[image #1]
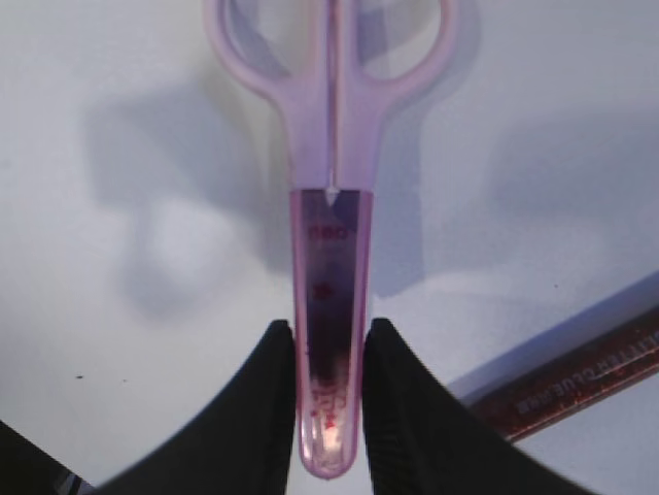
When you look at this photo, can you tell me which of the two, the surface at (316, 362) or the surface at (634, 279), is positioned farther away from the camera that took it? The surface at (634, 279).
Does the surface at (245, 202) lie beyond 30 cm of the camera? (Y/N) N.
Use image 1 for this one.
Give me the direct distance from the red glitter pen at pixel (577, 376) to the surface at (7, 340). 16.7 cm.
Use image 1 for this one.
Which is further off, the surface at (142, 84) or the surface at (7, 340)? The surface at (7, 340).
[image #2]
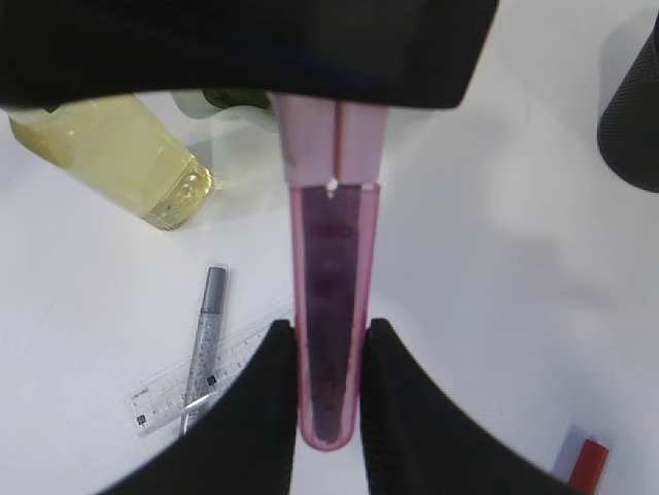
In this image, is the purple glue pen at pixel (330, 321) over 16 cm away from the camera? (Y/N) N.
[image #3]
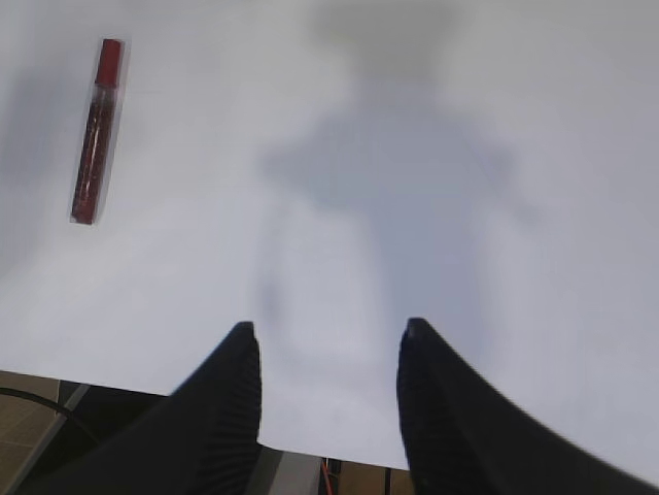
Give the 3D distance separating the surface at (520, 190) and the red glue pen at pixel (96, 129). 29.6 cm.
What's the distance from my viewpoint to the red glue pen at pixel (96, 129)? 35.3 cm.
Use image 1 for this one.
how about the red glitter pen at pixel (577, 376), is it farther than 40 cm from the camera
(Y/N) N.
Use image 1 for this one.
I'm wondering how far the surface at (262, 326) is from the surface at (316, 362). 5.0 cm.
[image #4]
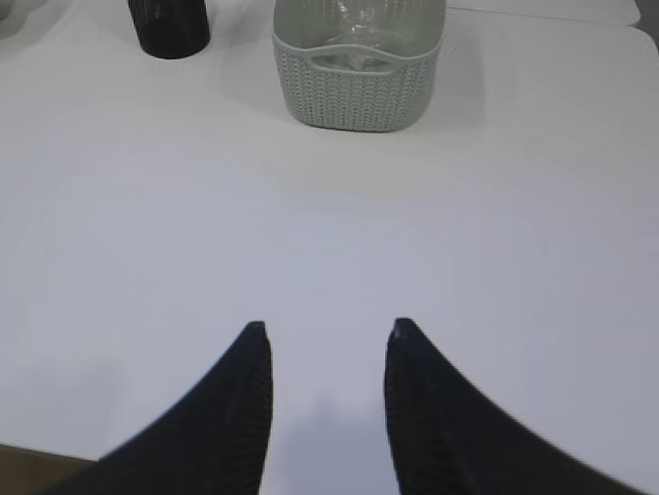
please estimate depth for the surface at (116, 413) 32.5 cm.
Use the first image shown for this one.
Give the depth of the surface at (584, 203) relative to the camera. 13.4 cm.
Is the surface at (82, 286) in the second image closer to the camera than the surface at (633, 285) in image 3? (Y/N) N.
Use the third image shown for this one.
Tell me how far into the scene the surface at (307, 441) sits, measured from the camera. 35.0 cm.
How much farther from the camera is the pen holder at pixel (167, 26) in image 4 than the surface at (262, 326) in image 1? 38.7 cm.
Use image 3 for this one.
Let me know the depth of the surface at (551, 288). 34.6 cm.
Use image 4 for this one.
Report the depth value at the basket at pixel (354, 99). 45.4 cm.
